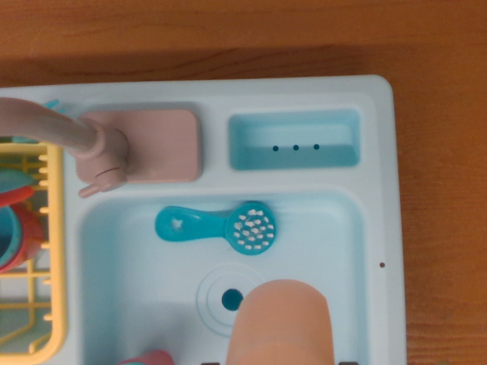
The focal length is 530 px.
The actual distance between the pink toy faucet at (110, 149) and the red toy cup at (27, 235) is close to 5 in.
